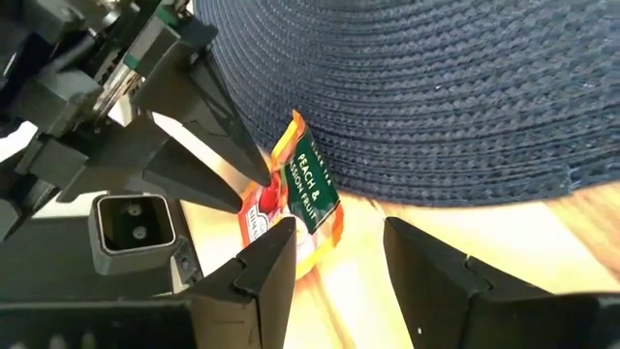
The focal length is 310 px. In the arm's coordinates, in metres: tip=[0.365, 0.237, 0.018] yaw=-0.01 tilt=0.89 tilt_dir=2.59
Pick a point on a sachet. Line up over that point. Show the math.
Sachet: pixel (293, 195)
Spot straight below the gripper: (377, 225)
Gap right in the picture ≈ -0.041 m
Gap up in the picture ≈ 0.012 m
Picture right, in the arm's axes = (cos(yaw), sin(yaw)) = (cos(-0.01), sin(-0.01)) = (1.000, -0.010)
Picture up, in the arm's axes = (-sin(yaw), cos(yaw)) = (0.010, 1.000)
Move = gap right × picture right + gap up × picture up = -0.041 × (1.000, -0.010) + 0.012 × (0.010, 1.000) = (-0.041, 0.012) m
New position = tip + move = (0.365, 0.237) + (-0.041, 0.012) = (0.324, 0.249) m
Distance to move = √((-0.041)² + 0.012²) = 0.043 m
Lined up to begin with (within 0.02 m)? 0.043 ≥ 0.02, so no
